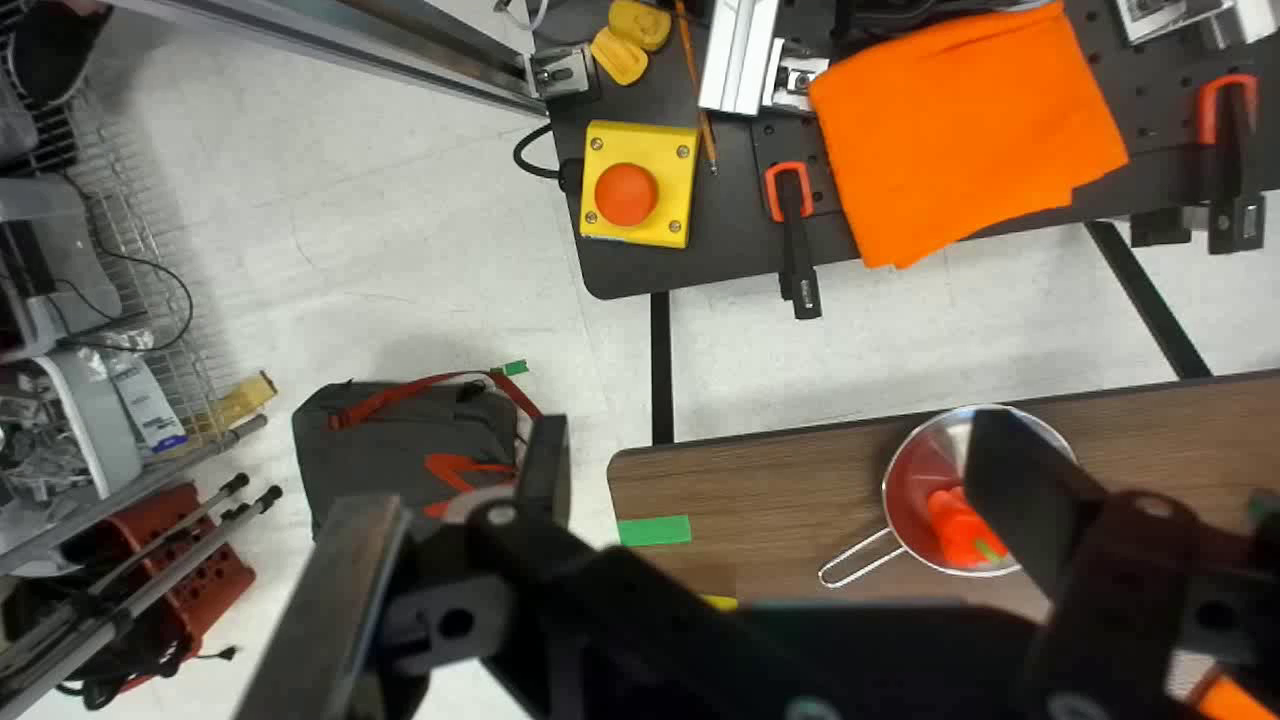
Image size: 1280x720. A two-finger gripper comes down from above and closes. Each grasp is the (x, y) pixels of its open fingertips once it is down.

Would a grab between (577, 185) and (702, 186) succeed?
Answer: Yes

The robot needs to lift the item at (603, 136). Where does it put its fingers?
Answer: [[574, 178], [702, 192]]

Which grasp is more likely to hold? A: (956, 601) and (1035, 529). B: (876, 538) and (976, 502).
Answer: B

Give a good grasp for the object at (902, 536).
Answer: [[877, 529], [969, 498]]

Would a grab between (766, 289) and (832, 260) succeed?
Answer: Yes

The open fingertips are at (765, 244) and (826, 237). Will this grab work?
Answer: Yes

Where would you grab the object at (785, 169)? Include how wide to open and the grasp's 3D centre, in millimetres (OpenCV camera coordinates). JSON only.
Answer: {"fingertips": [[769, 244], [821, 237]], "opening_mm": 37, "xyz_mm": [111, -88, 528]}

